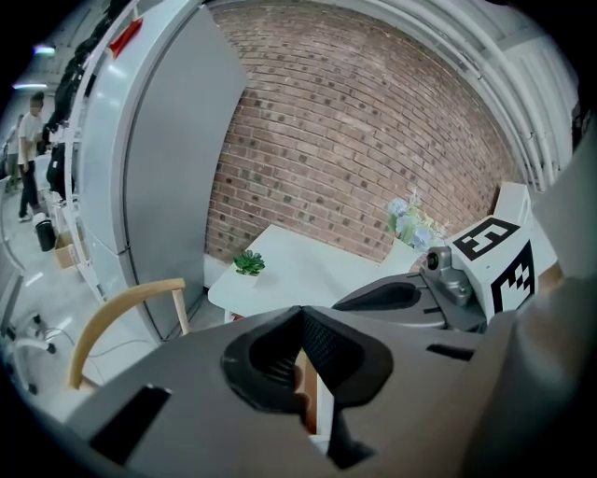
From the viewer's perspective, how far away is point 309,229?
2.726ft

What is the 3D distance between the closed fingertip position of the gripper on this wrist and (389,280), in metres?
0.103

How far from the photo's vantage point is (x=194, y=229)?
675 millimetres

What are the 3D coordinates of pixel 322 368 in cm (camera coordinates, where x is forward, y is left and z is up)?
(7.1, -1.4, -8.4)

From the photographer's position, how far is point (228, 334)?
6.0cm

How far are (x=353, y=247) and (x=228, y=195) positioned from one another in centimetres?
83.7

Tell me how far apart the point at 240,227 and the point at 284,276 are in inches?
22.46

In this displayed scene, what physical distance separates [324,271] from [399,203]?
0.357m

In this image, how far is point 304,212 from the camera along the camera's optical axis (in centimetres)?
79.8

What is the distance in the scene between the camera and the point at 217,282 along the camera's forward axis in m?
0.301

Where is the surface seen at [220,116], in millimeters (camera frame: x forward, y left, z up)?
(491, 376, 579)

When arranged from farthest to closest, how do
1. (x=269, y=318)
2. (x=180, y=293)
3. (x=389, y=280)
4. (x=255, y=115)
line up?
1. (x=255, y=115)
2. (x=180, y=293)
3. (x=389, y=280)
4. (x=269, y=318)

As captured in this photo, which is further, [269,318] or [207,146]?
[207,146]

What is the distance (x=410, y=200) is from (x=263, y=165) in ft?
2.333

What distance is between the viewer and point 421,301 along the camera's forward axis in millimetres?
96

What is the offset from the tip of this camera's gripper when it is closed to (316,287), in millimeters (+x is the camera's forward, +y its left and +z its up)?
(318, -44, -101)

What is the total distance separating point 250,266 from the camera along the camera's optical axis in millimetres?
298

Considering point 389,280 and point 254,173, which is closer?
point 389,280

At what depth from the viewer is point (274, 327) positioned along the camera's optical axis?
7.4cm

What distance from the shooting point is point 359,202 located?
0.762m

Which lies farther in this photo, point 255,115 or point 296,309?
point 255,115

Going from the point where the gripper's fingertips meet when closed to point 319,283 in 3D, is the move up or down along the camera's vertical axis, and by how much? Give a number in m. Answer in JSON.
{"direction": "down", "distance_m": 0.097}

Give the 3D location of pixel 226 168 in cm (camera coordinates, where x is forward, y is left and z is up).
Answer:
(72.6, 43.4, 41.0)

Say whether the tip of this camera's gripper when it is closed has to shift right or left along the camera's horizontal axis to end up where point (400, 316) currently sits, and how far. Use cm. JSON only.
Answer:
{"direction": "right", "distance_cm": 7.5}

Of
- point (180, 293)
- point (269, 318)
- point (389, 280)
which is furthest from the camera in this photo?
point (180, 293)

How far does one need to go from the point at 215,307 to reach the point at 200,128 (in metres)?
1.159

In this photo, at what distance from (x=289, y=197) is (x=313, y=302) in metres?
0.583
